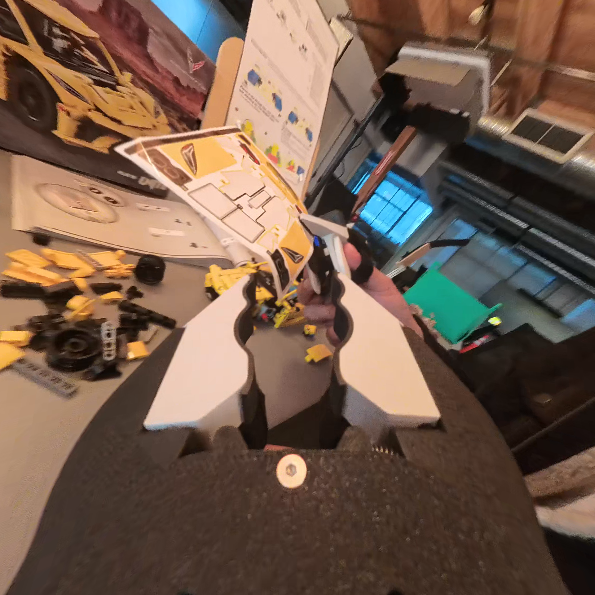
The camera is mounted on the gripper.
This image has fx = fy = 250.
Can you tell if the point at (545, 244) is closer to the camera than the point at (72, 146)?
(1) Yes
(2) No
(2) No
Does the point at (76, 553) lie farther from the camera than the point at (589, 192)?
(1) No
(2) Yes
(1) No
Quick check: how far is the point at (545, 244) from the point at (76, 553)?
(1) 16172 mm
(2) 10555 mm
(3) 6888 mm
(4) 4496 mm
(3) 6888 mm
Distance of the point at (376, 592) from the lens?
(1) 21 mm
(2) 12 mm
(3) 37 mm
(3) 37 mm
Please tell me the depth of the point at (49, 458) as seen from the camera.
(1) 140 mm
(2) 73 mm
(1) 140 mm
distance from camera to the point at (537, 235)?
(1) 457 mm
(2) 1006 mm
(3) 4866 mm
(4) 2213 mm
(3) 4866 mm
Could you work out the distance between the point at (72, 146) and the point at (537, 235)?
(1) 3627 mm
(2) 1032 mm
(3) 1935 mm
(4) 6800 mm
(4) 6800 mm
